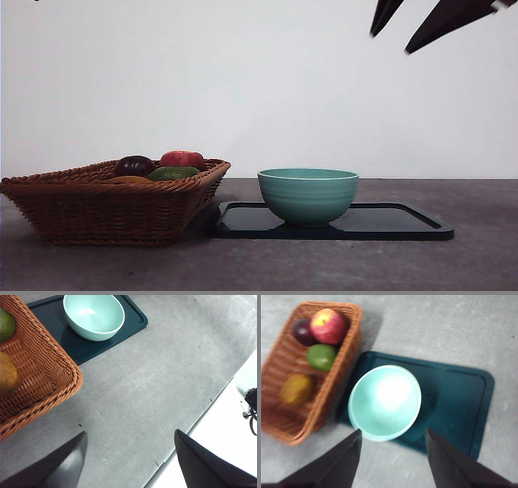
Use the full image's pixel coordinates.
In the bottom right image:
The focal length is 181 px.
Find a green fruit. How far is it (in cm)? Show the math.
Position in the image: (321, 357)
Edge pixels: (316, 369), (324, 344)
Size in pixels = √((324 − 316)² + (369 − 344)²) = 26 px
True size ≈ 5.2 cm
Depth = focal length × true size / size in pixels = 181 × 5.2 / 26 = 36.2 cm
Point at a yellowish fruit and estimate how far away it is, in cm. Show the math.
Position in the image: (296, 390)
Edge pixels: (288, 404), (307, 374)
Size in pixels = √((307 − 288)² + (404 − 374)²) = 36 px
True size ≈ 6.8 cm
Depth = focal length × true size / size in pixels = 181 × 6.8 / 36 = 34.2 cm
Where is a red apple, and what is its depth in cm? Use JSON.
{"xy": [328, 327], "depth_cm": 35.7}
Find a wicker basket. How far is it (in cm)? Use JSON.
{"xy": [285, 423], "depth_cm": 36.4}
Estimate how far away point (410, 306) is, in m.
0.405
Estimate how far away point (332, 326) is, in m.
0.359
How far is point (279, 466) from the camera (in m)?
0.374
